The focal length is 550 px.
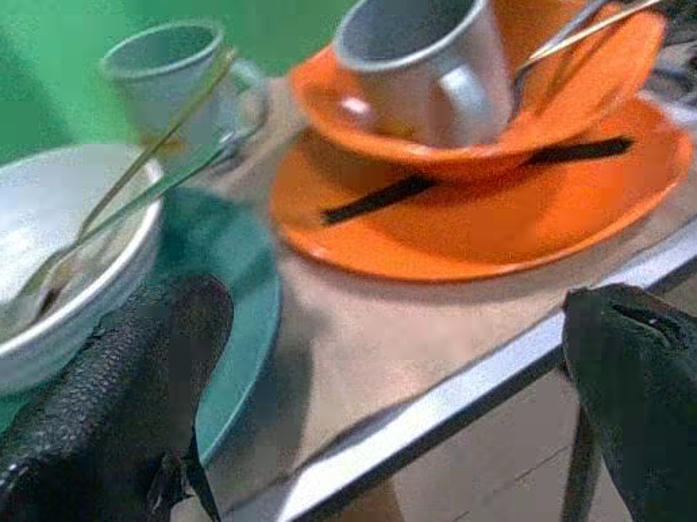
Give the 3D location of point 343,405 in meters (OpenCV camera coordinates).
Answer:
(-0.002, 0.061, 0.232)

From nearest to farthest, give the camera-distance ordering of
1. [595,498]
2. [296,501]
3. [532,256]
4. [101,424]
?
[101,424], [296,501], [532,256], [595,498]

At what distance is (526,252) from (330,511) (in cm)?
14.2

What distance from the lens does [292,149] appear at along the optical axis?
0.340 m

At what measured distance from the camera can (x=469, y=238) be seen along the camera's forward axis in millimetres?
270

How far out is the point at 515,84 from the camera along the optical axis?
306mm

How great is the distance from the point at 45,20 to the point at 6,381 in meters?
0.262

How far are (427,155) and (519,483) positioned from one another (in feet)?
2.369

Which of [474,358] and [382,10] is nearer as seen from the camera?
[474,358]

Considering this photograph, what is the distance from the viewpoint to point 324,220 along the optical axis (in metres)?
0.295

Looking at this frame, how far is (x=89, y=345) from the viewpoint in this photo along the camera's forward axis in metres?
0.069

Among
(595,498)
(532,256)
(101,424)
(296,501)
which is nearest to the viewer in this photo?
(101,424)

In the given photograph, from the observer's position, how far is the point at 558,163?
0.288m

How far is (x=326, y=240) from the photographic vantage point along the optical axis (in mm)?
284

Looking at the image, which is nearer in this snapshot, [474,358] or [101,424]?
[101,424]

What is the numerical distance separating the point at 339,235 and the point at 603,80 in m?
0.152

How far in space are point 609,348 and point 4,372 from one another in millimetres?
206

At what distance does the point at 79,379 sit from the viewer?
6.4 cm

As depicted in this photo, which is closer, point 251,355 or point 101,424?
point 101,424

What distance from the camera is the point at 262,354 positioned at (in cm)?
22.5

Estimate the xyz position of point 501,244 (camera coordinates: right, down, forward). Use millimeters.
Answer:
(73, -8, 263)

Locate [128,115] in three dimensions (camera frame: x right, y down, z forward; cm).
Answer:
(-14.8, -9.9, 36.8)

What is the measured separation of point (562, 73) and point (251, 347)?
0.716ft
